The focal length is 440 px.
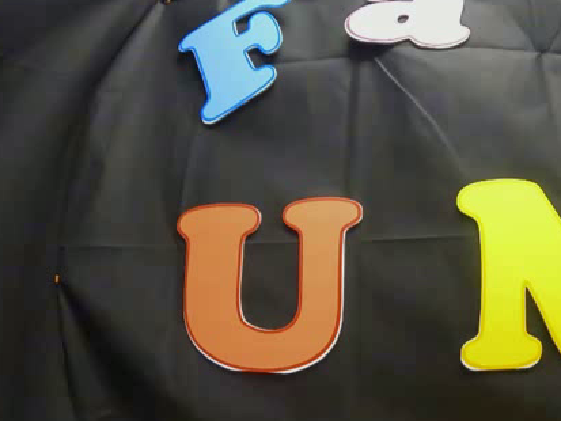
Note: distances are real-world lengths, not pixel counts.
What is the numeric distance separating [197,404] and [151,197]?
0.412 m

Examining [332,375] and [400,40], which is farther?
[400,40]

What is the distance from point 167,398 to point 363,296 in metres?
0.386

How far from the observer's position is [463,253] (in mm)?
558

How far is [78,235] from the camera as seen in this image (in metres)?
0.807

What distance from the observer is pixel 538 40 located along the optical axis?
642 millimetres

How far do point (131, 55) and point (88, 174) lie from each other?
0.342 metres

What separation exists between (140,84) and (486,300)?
84.7 cm

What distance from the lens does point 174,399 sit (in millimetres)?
650

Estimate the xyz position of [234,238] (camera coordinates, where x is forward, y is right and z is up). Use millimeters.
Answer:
(704, -76, -48)

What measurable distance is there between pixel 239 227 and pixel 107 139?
1.334 feet

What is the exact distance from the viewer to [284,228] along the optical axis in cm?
68.2

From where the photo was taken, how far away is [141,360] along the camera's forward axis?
0.688 meters

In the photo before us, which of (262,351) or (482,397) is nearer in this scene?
(482,397)

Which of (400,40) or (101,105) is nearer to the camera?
(400,40)

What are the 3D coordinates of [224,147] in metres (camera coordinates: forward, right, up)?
(0.785, -0.106, 0.130)

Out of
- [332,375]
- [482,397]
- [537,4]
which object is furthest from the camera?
[537,4]

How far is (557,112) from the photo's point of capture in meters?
0.580

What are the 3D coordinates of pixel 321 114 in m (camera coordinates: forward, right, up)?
(0.741, 0.061, 0.188)

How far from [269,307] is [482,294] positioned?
315 millimetres

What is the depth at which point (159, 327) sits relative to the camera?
0.695m

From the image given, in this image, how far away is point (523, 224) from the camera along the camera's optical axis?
1.761 feet

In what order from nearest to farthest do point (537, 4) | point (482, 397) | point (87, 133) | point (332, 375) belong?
point (482, 397) → point (332, 375) → point (537, 4) → point (87, 133)
